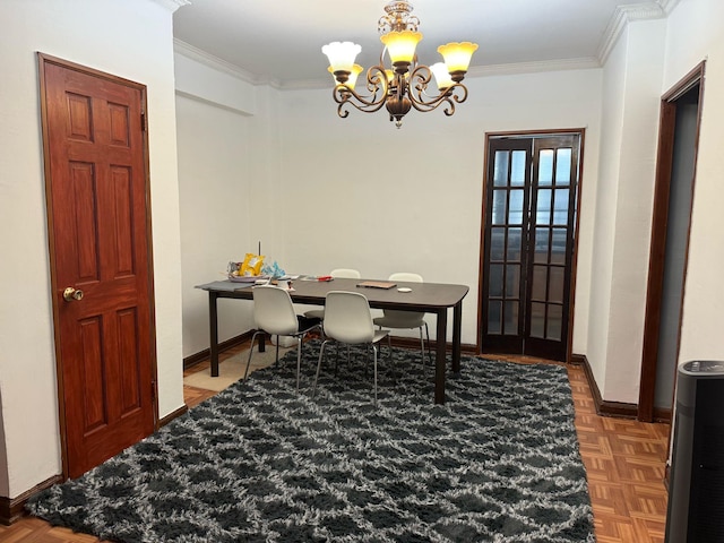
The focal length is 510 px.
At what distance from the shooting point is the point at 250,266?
4.50 meters

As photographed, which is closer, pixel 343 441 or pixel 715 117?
pixel 715 117

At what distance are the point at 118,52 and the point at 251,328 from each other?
3.38 m

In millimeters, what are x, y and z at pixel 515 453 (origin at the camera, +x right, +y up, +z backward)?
(879, -1042, -2914)

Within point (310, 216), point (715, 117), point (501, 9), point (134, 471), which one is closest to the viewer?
point (715, 117)

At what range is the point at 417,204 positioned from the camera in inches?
198

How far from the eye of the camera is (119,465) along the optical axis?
9.02ft

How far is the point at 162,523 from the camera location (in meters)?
2.25

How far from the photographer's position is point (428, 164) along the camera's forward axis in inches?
195

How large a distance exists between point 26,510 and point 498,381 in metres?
3.19

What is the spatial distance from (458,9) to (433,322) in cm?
294

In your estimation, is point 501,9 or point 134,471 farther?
point 501,9

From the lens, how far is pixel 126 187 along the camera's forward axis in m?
2.83

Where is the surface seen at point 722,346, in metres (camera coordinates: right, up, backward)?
(1.45, -0.30, -2.04)

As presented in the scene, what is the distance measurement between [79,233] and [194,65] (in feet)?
7.65

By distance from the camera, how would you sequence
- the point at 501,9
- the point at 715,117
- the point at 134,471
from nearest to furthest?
the point at 715,117, the point at 134,471, the point at 501,9

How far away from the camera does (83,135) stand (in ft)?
8.36

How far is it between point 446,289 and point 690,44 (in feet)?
7.41

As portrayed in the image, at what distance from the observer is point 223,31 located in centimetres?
373

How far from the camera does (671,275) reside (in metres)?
3.29

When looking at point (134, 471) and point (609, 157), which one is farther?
point (609, 157)

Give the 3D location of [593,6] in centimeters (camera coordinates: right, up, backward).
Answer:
(147, 168, -322)

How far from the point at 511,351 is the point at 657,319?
1783mm
